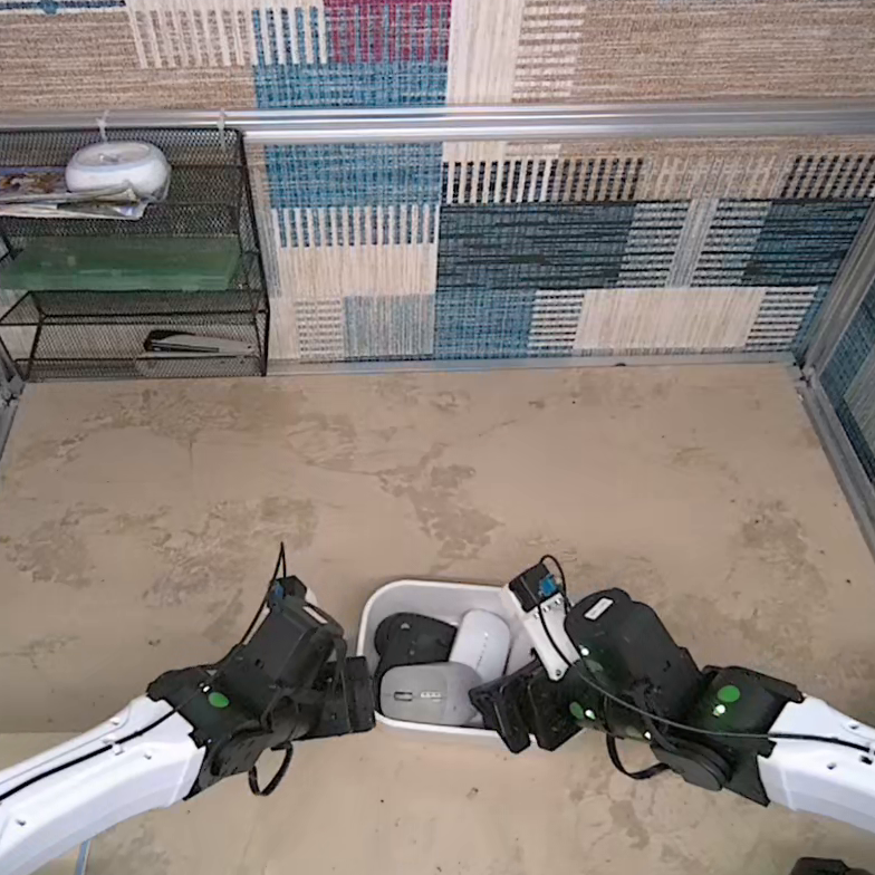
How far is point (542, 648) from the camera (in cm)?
72.7
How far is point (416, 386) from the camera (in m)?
1.211
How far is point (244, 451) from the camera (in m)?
1.152
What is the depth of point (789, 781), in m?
0.549
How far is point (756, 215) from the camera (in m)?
1.097
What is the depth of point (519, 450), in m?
1.132
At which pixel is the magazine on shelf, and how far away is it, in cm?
(27, 190), 93.5 cm
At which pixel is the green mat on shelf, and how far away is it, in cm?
(66, 265), 99.8 cm
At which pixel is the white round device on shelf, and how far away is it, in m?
(138, 172), 0.899 m
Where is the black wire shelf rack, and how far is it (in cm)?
(85, 256), 99.8 cm
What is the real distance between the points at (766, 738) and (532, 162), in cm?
71.6
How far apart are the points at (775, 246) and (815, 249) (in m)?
0.055
